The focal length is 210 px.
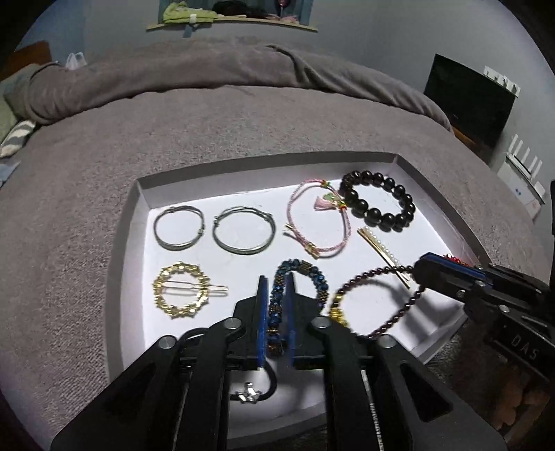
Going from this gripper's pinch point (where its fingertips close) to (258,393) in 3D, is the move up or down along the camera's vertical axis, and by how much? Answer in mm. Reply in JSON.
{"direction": "down", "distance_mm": 54}

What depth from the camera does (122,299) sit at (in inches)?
3.84

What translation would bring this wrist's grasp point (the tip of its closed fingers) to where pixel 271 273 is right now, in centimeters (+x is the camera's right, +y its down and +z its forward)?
(-0.4, -0.4, 1.7)

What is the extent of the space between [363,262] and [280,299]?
76mm

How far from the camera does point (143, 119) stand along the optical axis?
301 millimetres

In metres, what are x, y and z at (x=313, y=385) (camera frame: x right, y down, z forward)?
(0.021, 0.090, 0.097)

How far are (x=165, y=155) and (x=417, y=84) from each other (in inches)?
75.30

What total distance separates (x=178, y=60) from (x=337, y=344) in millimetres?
672

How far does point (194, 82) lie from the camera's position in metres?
0.43

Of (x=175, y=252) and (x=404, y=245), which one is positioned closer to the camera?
(x=175, y=252)

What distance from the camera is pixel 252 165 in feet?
0.60

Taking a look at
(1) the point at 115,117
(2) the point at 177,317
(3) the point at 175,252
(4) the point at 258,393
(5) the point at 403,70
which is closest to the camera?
(4) the point at 258,393

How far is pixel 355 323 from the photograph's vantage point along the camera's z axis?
125mm

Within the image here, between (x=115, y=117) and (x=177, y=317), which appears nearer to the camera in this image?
(x=177, y=317)

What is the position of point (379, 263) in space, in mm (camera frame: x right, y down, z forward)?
(83, 28, 159)

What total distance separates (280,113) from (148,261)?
33.1 cm

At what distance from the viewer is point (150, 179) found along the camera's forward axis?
6.15 inches

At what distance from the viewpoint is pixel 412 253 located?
0.17 m

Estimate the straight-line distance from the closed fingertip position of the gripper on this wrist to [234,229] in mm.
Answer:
61

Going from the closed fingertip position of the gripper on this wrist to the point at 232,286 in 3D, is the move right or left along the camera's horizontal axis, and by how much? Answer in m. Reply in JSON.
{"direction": "left", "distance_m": 0.030}

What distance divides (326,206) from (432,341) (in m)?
0.15

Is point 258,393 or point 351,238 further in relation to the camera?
point 351,238

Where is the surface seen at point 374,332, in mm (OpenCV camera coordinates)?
(65, 69, 120)

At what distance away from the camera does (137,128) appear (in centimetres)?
27.6

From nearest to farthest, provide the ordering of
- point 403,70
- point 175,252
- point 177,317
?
point 177,317
point 175,252
point 403,70

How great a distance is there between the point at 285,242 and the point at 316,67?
1.895 ft

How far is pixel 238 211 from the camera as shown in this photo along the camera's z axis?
0.592ft
